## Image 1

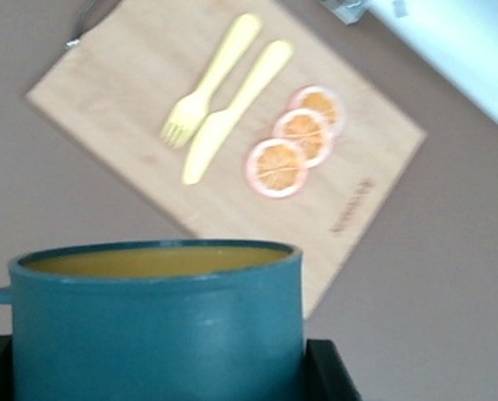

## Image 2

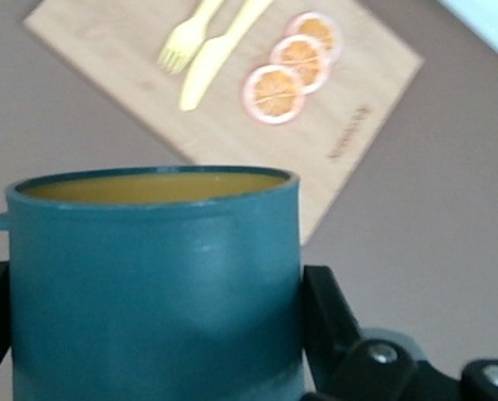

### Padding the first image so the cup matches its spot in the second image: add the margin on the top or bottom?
bottom

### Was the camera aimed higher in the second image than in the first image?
no

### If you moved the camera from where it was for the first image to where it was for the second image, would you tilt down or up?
down

